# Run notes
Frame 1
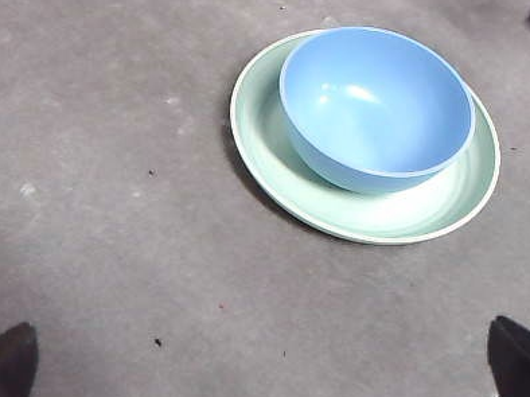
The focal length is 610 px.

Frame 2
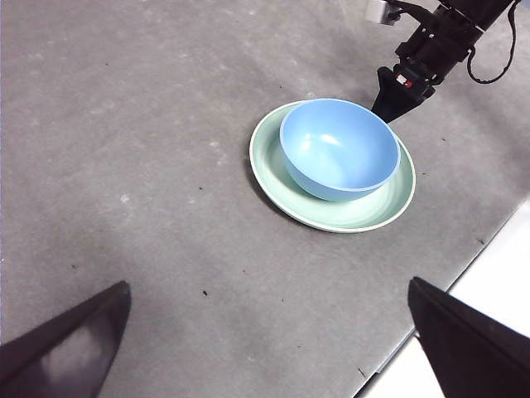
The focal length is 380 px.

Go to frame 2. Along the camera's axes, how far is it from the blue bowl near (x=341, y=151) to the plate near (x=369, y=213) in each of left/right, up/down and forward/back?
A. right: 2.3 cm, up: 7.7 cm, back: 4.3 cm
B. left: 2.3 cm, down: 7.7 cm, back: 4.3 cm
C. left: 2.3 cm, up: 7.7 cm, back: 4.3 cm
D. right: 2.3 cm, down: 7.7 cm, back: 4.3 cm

D. right: 2.3 cm, down: 7.7 cm, back: 4.3 cm

